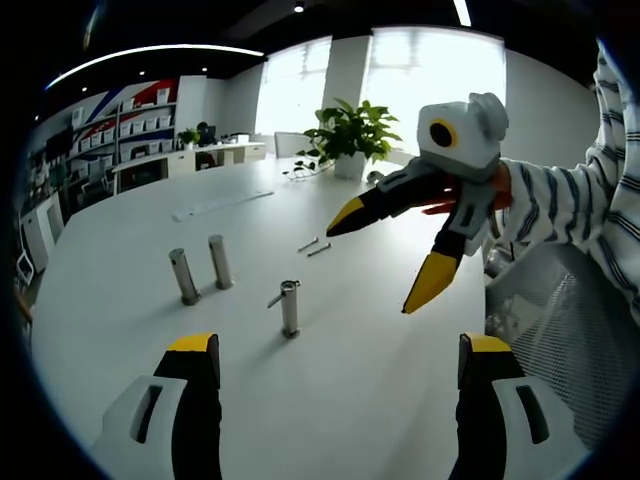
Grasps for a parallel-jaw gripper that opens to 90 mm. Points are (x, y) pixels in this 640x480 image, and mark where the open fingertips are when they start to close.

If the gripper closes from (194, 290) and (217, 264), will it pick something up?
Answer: No

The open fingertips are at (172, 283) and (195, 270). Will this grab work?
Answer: Yes

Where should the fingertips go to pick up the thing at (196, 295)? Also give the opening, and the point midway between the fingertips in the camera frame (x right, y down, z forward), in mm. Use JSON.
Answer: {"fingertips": [[168, 281], [198, 270]], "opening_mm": 41, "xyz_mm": [-170, 35, 191]}

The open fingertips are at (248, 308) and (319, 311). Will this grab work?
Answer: Yes

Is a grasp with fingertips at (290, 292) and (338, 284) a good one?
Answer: No

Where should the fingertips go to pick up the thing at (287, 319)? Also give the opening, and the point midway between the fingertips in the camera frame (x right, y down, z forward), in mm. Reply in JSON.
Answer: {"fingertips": [[260, 318], [308, 303]], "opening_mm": 47, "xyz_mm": [-44, 60, 180]}

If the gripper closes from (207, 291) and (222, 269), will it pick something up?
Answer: No

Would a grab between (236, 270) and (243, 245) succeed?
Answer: No

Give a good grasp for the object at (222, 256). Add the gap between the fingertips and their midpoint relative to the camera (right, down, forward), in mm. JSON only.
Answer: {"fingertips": [[203, 264], [235, 257]], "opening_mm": 41, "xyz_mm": [-137, 20, 225]}

